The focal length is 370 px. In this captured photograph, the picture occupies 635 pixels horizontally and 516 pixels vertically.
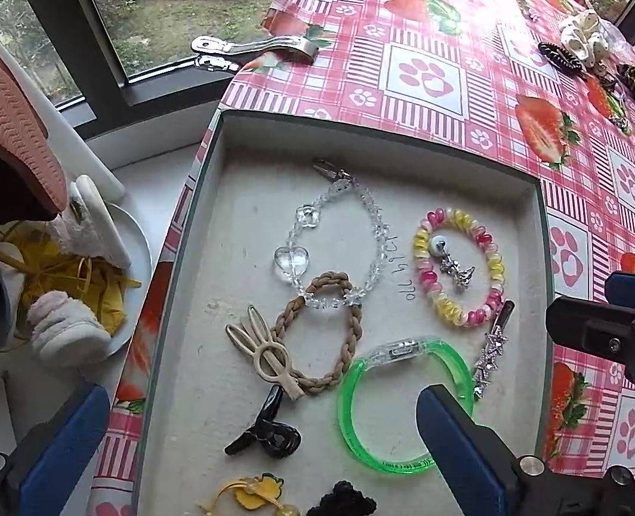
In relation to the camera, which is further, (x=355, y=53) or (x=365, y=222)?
(x=355, y=53)

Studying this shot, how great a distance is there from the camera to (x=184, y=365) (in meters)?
0.185

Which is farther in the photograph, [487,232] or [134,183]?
[134,183]

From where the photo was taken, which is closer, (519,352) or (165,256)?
(165,256)

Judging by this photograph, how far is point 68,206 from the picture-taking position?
1.765 feet

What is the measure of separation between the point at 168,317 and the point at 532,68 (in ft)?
1.370

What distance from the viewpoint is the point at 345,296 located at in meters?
0.197

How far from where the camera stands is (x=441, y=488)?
178mm

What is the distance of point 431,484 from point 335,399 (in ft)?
0.266

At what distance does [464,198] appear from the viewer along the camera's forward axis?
0.237 m

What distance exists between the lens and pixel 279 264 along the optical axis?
20.3 cm

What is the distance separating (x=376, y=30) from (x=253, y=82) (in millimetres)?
137

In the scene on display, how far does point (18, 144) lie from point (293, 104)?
28.6 centimetres

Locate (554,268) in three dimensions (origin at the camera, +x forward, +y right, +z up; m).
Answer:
(0.238, 0.181, -0.005)

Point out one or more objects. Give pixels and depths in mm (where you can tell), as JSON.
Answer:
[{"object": "heart charm", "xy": [292, 261], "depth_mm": 203}, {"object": "silver star-studded clip", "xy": [490, 349], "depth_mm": 202}, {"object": "pink-and-yellow spiral coil bracelet", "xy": [457, 266]}, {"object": "cream rabbit-shaped clip", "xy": [260, 355], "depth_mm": 184}, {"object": "translucent green plastic bangle", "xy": [382, 400]}, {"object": "tan braided hair tie", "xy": [320, 334]}]

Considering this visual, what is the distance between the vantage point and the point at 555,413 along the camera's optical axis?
0.206m

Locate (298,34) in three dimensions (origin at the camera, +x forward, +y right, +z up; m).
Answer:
(0.282, -0.010, 0.197)

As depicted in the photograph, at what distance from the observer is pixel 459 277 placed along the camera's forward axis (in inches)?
8.48
